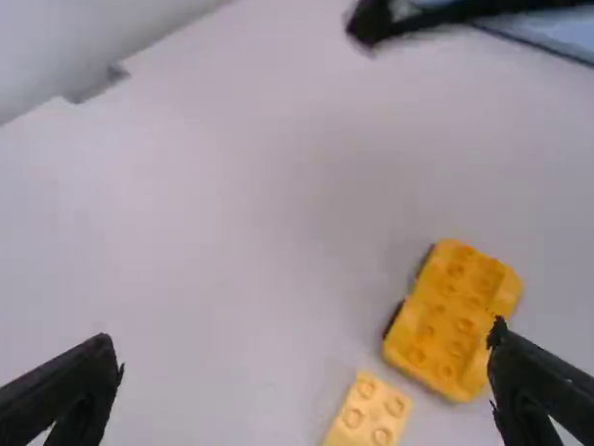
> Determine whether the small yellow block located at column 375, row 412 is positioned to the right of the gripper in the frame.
yes
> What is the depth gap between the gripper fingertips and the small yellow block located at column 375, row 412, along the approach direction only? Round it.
0.07 m
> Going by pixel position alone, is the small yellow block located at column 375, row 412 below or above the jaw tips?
below
